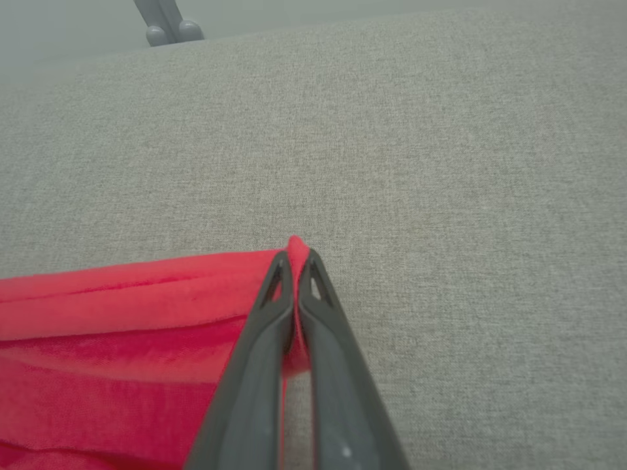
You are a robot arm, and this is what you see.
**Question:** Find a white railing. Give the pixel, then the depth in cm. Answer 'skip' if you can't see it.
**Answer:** skip

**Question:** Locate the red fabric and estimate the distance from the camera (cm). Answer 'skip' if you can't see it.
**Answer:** (63, 365), 15 centimetres

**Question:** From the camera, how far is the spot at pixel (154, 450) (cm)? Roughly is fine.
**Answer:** 14 centimetres

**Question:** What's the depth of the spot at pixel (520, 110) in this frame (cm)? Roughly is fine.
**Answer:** 22 centimetres

